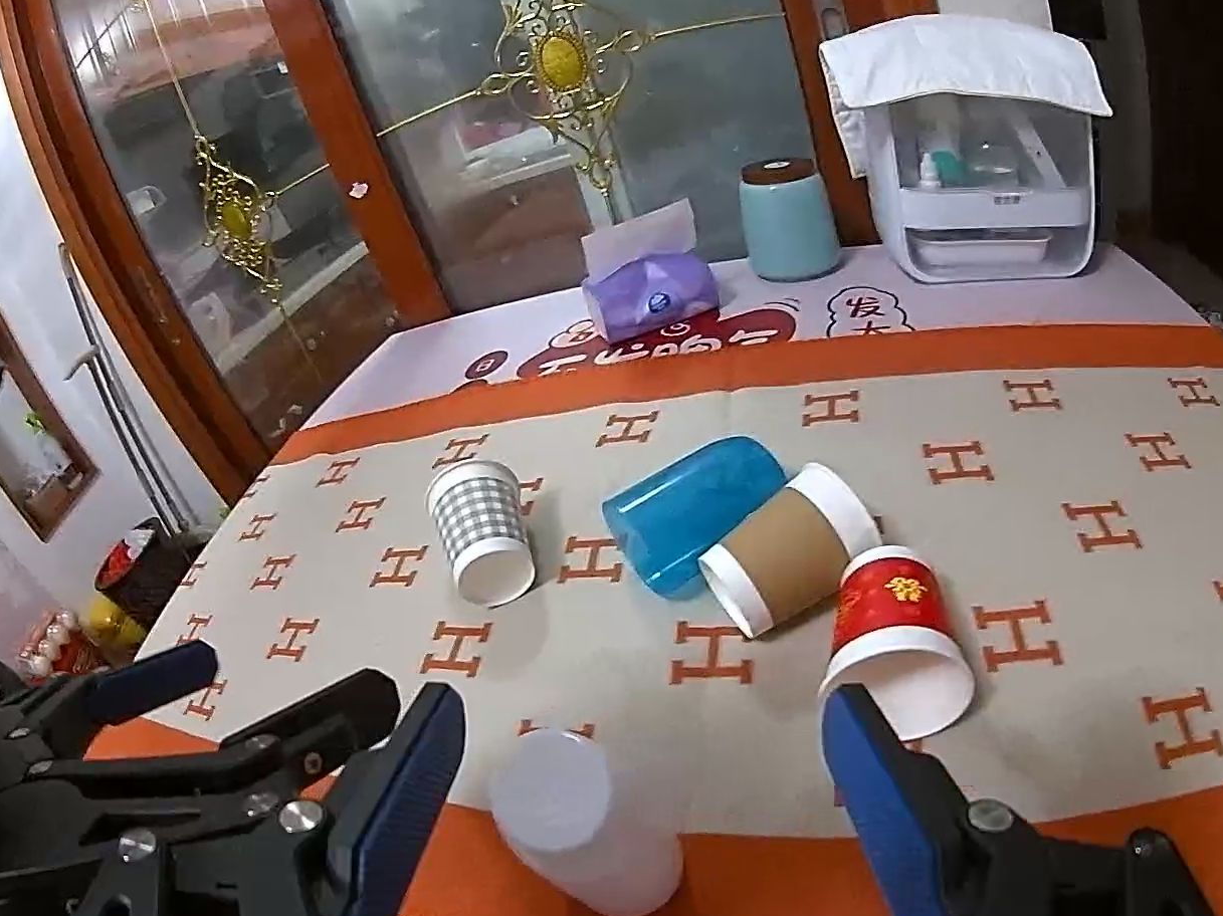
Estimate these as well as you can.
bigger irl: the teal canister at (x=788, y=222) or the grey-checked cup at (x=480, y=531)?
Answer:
the teal canister
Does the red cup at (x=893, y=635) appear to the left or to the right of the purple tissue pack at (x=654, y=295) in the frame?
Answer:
right
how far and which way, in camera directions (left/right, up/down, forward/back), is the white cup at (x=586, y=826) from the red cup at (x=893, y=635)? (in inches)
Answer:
left 4.9 in / down 2.3 in / back 1.8 in
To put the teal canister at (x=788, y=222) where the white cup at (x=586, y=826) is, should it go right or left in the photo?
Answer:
left
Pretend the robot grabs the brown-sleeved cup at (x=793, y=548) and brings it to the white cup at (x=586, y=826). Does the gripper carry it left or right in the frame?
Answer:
left
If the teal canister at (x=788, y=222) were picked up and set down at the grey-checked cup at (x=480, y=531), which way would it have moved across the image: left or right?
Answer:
left
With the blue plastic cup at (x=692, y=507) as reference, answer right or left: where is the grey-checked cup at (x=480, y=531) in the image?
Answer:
left
